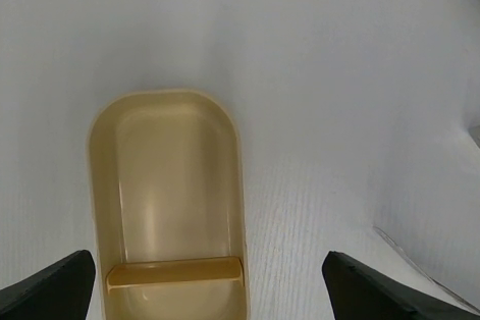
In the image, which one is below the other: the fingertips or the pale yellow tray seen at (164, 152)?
The fingertips.
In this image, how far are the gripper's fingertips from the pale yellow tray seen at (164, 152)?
169 mm.
